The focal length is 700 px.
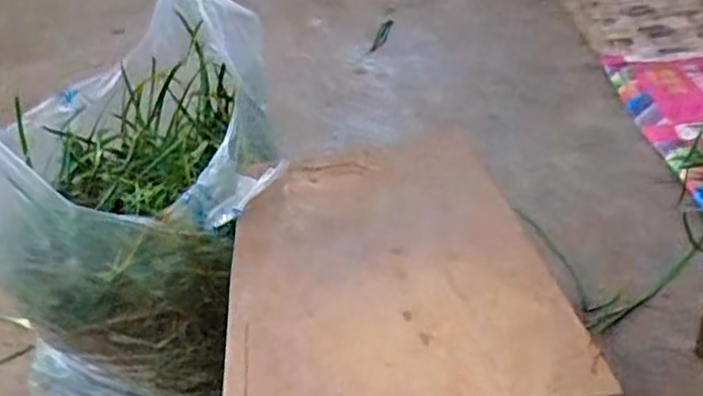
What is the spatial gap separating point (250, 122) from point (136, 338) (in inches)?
14.01

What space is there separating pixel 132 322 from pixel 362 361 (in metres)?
0.412

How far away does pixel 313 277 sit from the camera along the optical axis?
783mm

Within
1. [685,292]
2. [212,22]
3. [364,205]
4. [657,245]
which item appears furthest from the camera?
[657,245]

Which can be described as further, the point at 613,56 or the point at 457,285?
the point at 613,56

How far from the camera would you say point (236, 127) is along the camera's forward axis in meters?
1.060

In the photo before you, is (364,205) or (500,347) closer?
(500,347)

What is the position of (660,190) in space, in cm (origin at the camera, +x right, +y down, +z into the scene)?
(64.6, -1.5, 147.5)

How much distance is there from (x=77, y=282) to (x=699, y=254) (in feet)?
3.353

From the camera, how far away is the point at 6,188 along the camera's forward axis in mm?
840

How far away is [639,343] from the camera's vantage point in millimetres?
1103

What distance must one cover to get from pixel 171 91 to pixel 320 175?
1.487ft

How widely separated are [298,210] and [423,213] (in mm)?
160

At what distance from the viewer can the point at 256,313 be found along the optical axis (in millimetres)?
743

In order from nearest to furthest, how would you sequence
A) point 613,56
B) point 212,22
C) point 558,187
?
point 212,22, point 558,187, point 613,56

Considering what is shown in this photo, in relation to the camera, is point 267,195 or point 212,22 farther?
point 212,22

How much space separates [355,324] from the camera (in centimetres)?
70.5

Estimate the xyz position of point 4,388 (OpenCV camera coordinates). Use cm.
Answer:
(-57.5, 31.6, 116.8)

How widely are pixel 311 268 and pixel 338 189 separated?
182 millimetres

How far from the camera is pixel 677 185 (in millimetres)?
1502

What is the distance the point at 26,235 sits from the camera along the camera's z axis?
0.853 meters

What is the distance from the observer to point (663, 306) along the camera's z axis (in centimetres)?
116.7

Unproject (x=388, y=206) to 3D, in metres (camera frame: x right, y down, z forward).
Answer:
(0.047, 0.012, 0.904)
